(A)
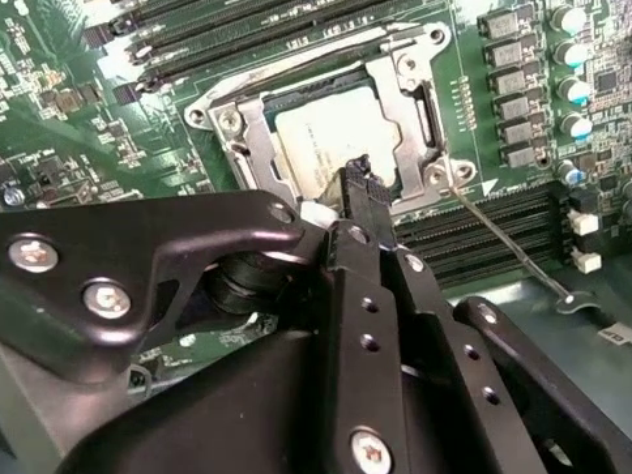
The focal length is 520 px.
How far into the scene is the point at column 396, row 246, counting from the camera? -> About 13.6 cm from the camera.
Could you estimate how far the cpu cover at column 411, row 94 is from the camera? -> 19.4 cm or so.
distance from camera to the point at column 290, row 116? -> Roughly 19.2 cm.
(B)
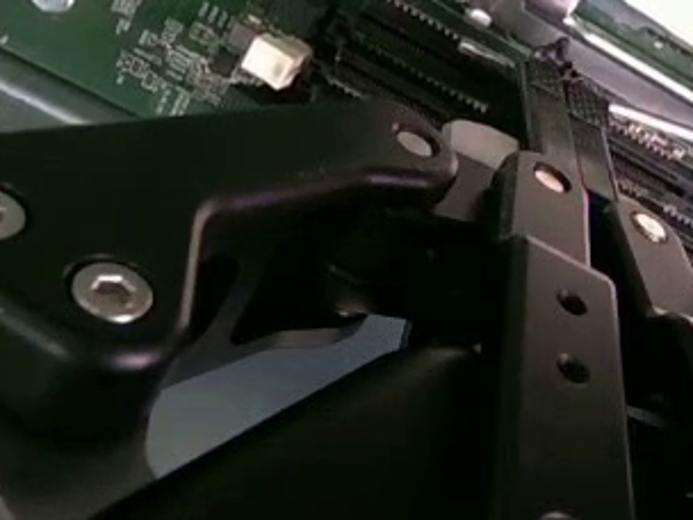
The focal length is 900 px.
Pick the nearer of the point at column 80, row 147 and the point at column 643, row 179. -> The point at column 80, row 147 sits closer.
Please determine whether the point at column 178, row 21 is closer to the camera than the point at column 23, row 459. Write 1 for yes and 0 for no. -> 0
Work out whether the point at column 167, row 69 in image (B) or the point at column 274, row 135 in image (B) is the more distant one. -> The point at column 167, row 69 in image (B) is the farther one.
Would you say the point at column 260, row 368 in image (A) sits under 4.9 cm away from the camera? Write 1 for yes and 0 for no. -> 0
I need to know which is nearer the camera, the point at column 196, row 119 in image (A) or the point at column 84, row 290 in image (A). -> The point at column 84, row 290 in image (A) is closer to the camera.
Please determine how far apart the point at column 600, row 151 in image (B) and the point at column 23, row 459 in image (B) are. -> I get 9.3 cm.
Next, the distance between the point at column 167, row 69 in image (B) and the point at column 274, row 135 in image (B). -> My estimate is 7.9 cm.
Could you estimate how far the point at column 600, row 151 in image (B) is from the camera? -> The point at column 600, row 151 in image (B) sits about 13.3 cm away.
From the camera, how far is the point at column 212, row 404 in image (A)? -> Approximately 6.8 cm.
